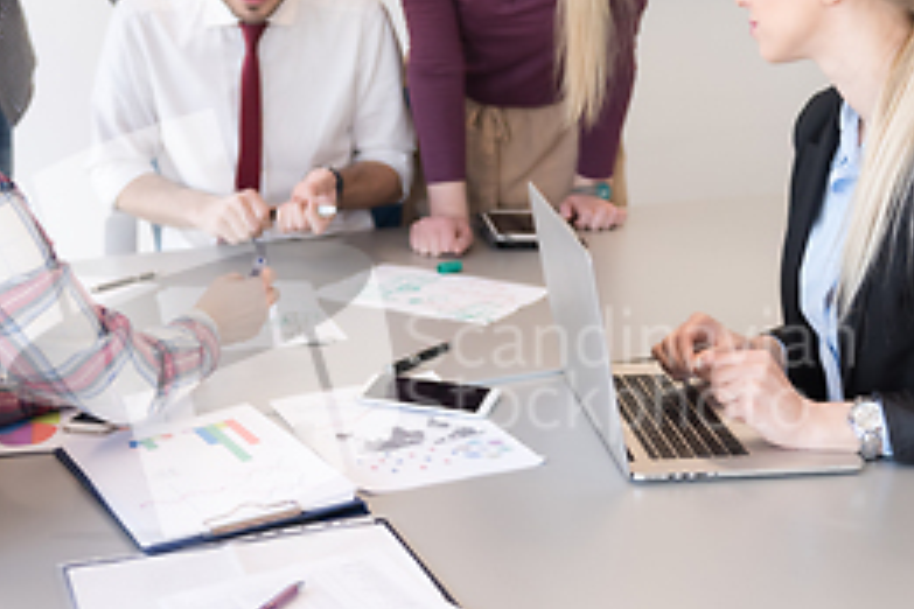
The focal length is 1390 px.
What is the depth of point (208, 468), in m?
1.35
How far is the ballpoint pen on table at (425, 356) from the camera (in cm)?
169.8
